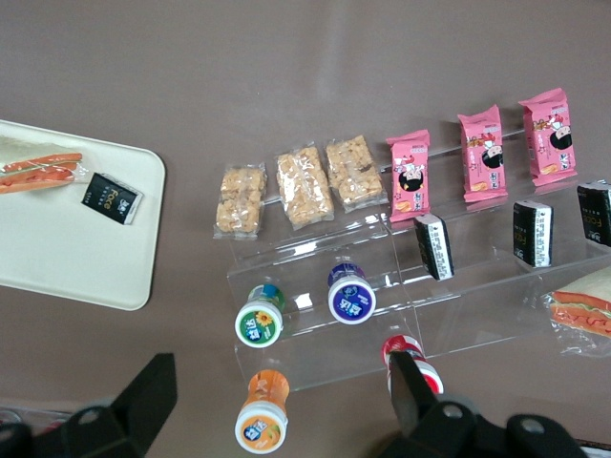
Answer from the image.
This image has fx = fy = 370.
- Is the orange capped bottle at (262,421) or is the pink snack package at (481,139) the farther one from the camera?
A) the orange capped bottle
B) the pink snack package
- B
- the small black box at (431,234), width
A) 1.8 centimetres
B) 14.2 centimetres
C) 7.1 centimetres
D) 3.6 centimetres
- D
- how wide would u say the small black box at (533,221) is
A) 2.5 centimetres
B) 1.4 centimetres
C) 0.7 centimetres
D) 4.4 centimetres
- D
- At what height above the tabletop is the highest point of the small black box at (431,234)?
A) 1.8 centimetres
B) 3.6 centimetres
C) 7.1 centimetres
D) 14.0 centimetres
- D
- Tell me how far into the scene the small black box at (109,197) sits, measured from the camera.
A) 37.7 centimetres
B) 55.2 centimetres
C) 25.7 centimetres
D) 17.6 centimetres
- B
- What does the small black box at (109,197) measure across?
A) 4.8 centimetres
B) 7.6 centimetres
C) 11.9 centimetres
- B
